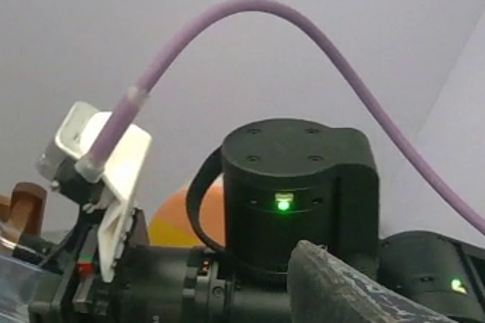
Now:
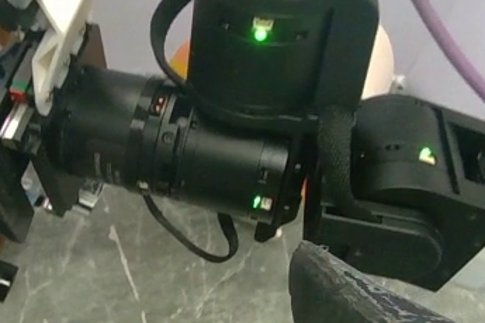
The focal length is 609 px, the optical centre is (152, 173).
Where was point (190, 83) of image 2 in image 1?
moved
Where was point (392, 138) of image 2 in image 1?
moved
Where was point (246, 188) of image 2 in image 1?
moved
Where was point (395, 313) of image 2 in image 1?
on the gripper
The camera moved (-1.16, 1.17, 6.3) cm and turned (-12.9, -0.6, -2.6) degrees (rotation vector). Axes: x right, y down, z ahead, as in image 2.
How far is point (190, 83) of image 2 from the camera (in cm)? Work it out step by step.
Same point in image 1: it moved, so can't triangulate
Depth by eye ≈ 26.0 cm
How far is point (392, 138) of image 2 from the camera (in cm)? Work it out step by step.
Same point in image 1: it moved, so can't triangulate
Depth by eye ≈ 26.1 cm
